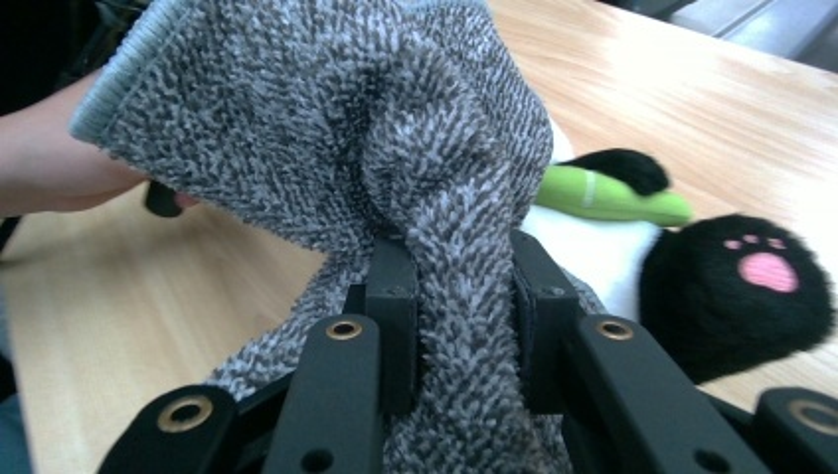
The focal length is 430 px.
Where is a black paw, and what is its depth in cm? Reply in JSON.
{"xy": [738, 287], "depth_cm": 11.8}
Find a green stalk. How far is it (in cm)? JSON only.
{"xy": [607, 198], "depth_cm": 14.9}
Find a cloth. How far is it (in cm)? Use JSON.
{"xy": [396, 157], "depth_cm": 8.2}
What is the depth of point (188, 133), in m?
0.082
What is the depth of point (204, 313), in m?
0.261
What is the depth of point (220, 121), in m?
0.083
